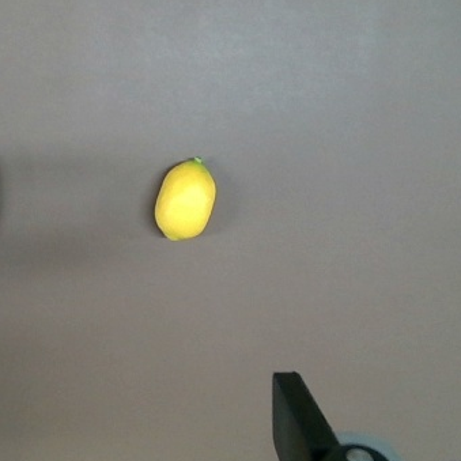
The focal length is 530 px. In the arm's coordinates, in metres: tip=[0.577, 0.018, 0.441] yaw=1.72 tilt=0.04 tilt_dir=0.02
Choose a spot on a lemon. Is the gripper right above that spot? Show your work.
Lemon: at (185, 200)
Going straight down, the gripper lands at: (142, 181)
Offset right in the picture ≈ 0.045 m
Offset up in the picture ≈ -0.011 m
Picture right, in the arm's axes = (cos(yaw), sin(yaw)) = (cos(1.72), sin(1.72)) = (-0.149, 0.989)
Picture up, in the arm's axes = (-sin(yaw), cos(yaw)) = (-0.989, -0.149)
Move = offset right × picture right + offset up × picture up = 0.045 × (-0.149, 0.989) + (-0.011) × (-0.989, -0.149) = (0.004, 0.046) m
Goal = tip + move = (0.577, 0.018) + (0.004, 0.046) = (0.581, 0.064) m
Distance to move = √(0.004² + 0.046²) = 0.046 m
Lined up (within 0.02 m)? 0.046 ≥ 0.02, so no
